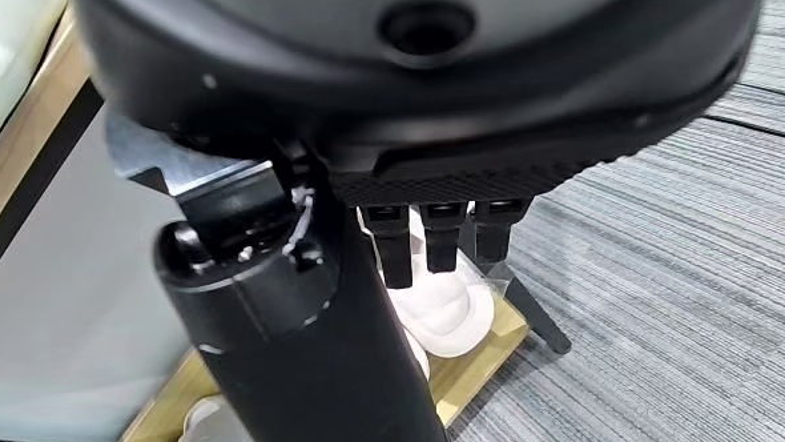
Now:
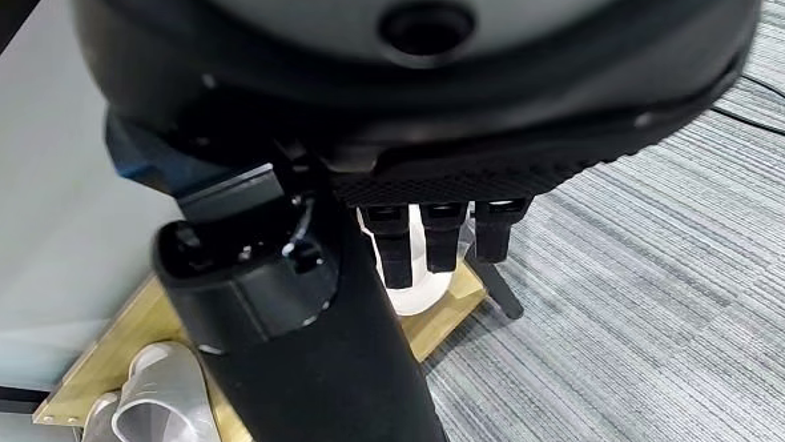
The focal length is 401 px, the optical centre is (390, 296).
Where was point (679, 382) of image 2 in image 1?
[753, 413]
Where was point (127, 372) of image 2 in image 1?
[181, 427]
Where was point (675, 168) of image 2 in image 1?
[716, 188]
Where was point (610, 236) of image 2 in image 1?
[655, 262]
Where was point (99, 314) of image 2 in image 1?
[157, 372]
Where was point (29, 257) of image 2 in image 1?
[96, 322]
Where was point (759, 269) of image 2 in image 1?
out of view
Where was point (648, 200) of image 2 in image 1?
[692, 222]
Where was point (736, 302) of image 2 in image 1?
out of view
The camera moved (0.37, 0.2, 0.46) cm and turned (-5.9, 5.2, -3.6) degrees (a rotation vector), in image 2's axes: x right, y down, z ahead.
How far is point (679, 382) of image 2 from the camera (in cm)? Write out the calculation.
In image 1: (753, 413)
Lens distortion: small
Corrected for the turn = (753, 413) rotated by (5.9, -5.2, 3.6) degrees = (678, 382)
Parallax in x = 678 - 679 = -1 px, too small to triangulate
Estimated depth ~ 55.4 cm
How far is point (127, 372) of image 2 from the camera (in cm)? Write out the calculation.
In image 1: (181, 427)
Lens distortion: small
Corrected for the turn = (181, 427) rotated by (5.9, -5.2, 3.6) degrees = (132, 374)
Parallax in x = 132 - 127 = 5 px, too small to triangulate
Estimated depth ~ 56.8 cm
